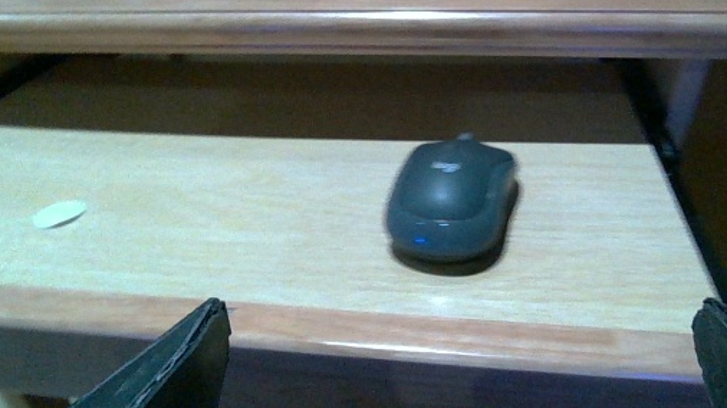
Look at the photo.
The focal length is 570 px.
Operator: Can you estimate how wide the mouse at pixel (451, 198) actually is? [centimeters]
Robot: 5.8 centimeters.
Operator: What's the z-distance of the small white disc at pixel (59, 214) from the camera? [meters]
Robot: 0.320 meters.
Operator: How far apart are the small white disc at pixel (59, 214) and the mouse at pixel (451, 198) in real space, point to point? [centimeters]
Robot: 22.5 centimeters.
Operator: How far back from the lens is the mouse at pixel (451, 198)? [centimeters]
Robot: 25.8 centimeters.
